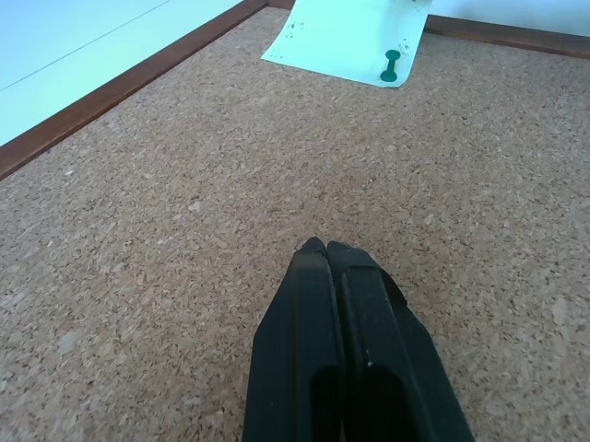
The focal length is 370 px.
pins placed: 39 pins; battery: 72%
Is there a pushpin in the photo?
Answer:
Yes, there is.
Compute the depth difference, the green pushpin @ (391, 67) minus the spot at (527, 404).
Answer:
86 mm
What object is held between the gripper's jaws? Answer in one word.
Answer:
Nothing
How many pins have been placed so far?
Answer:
39 pins
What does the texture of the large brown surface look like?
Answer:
Speckled, grainy cork
More than 310 mm between the camera and the spot at (395, 101)? True or false?
Answer:
false
